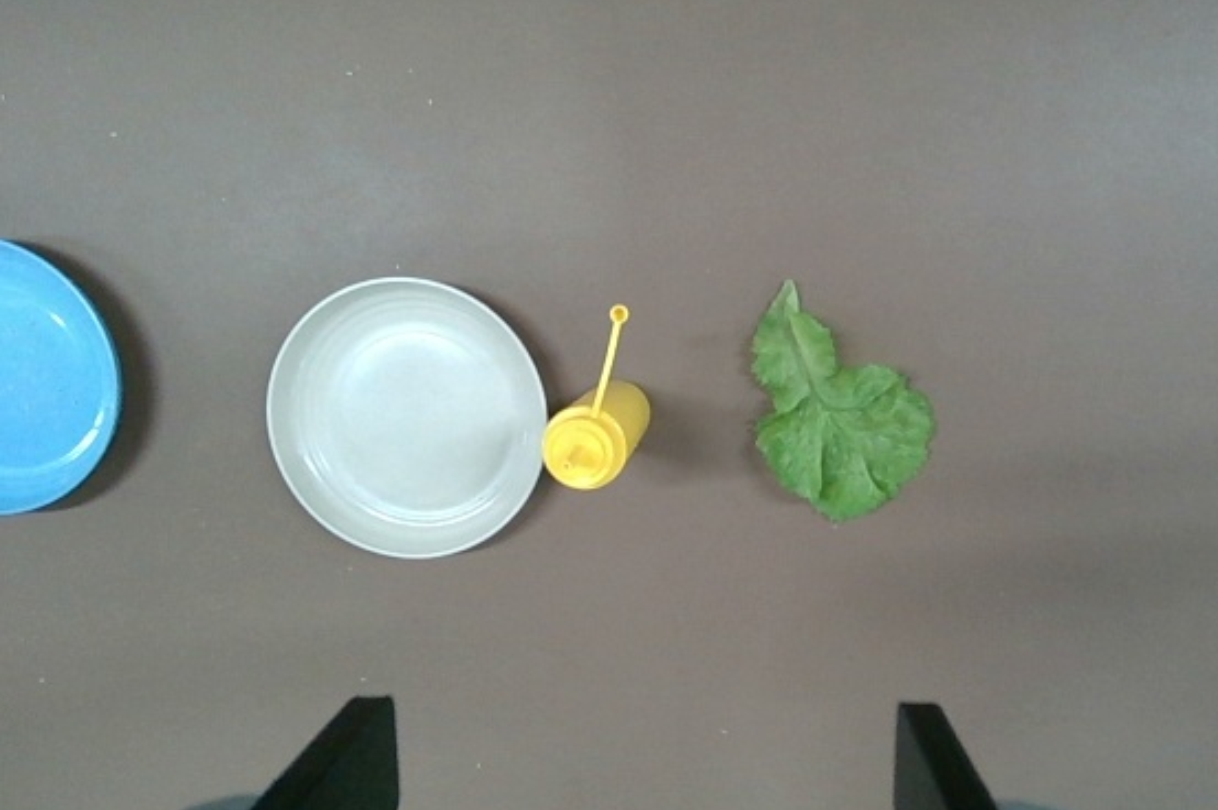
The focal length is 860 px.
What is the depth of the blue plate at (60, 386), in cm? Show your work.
True size ≈ 15.9 cm
Edge pixels: (60, 274), (60, 496)
Size in the image = 496 − 274 = 222 px
Distance from the camera = focal length × true size ÷ size in the image = 860 × 15.9 ÷ 222 = 61.6 cm
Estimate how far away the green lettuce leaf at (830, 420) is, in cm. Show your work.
True size ≈ 14.1 cm
Edge pixels: (754, 355), (903, 482)
Size in the image = √((903 − 754)² + (482 − 355)²) = 196 px
Distance from the camera = focal length × true size ÷ size in the image = 860 × 14.1 ÷ 196 = 61.9 cm
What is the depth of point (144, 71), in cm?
58.4
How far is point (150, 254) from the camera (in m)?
0.603
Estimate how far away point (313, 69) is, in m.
0.581
